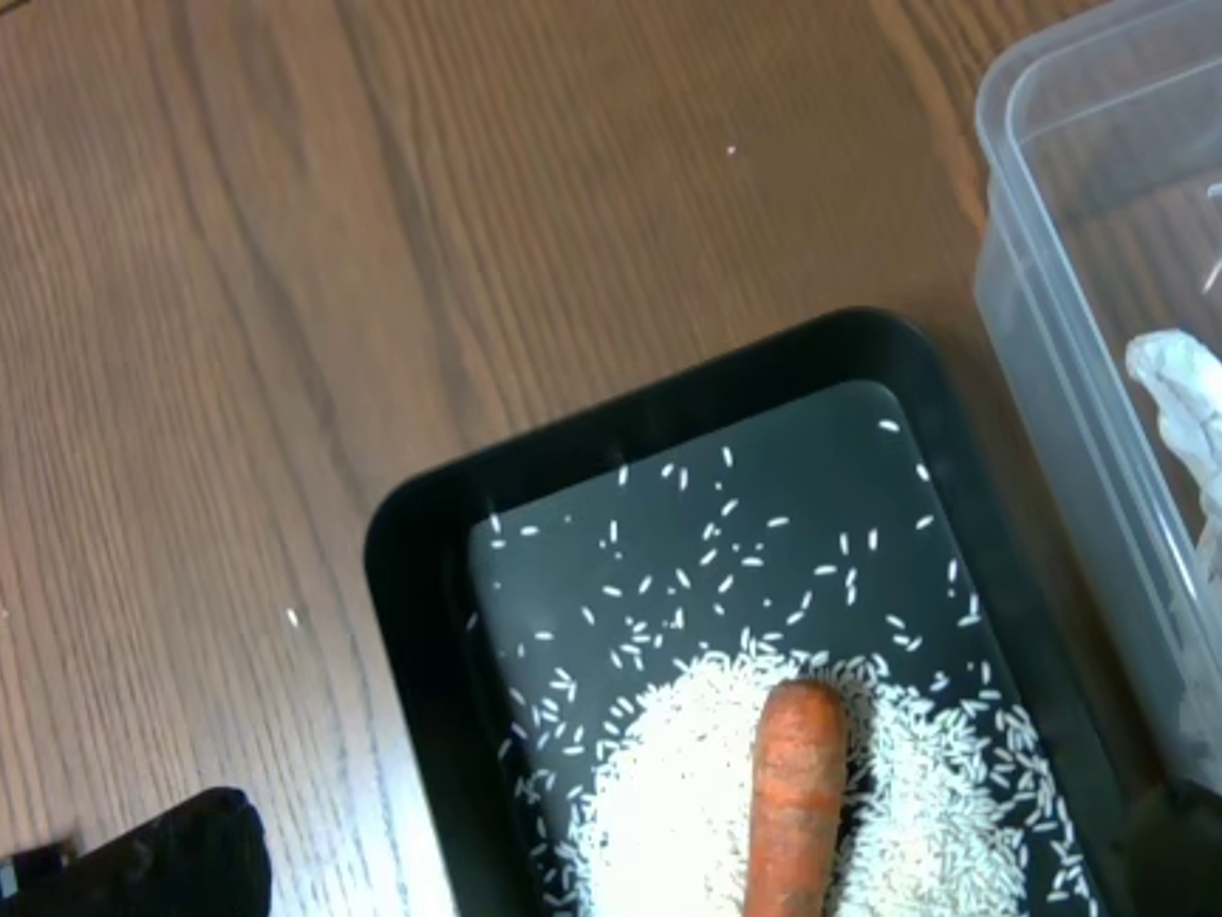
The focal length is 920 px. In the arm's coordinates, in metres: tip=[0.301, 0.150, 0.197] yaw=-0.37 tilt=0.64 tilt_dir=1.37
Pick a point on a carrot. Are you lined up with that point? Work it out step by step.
Carrot: pixel (799, 759)
Going straight down, the gripper lands at: (761, 730)
Error right in the image ≈ 0.011 m
Error up in the image ≈ -0.009 m
Image right, in the arm's axes = (cos(yaw), sin(yaw)) = (cos(-0.37), sin(-0.37)) = (0.932, -0.362)
Image up, in the arm's axes = (-sin(yaw), cos(yaw)) = (0.362, 0.932)
Move = error right × image right + error up × image up = 0.011 × (0.932, -0.362) + (-0.009) × (0.362, 0.932) = (0.007, -0.012) m
Goal = tip + move = (0.301, 0.150) + (0.007, -0.012) = (0.308, 0.138) m
Length of the move = √(0.007² + (-0.012)²) = 0.014 m
Lined up (within 0.02 m)? 0.014 < 0.02, so yes
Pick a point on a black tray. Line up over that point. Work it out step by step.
Black tray: pixel (485, 584)
Going straight down, the gripper lands at: (761, 730)
Error right in the image ≈ -0.096 m
Error up in the image ≈ 0.046 m
Image right, in the arm's axes = (cos(yaw), sin(yaw)) = (cos(-0.37), sin(-0.37)) = (0.932, -0.362)
Image up, in the arm's axes = (-sin(yaw), cos(yaw)) = (0.362, 0.932)
Move = error right × image right + error up × image up = -0.096 × (0.932, -0.362) + 0.046 × (0.362, 0.932) = (-0.073, 0.078) m
Goal = tip + move = (0.301, 0.150) + (-0.073, 0.078) = (0.228, 0.228) m
Length of the move = √((-0.073)² + 0.078²) = 0.107 m
Lined up before moving (within 0.02 m)? 0.107 ≥ 0.02, so no
